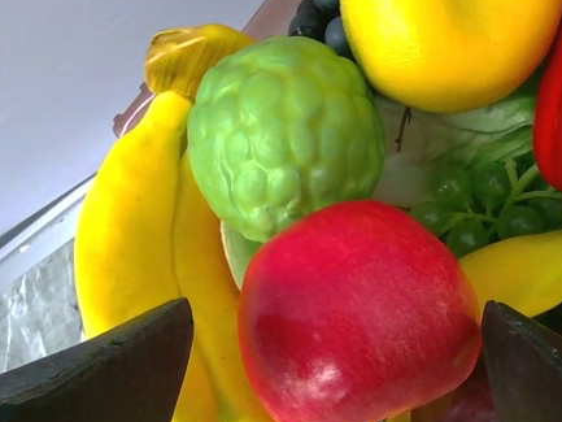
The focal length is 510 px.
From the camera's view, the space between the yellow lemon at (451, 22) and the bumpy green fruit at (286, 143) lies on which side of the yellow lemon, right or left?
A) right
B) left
B
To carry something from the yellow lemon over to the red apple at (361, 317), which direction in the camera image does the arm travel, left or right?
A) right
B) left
B
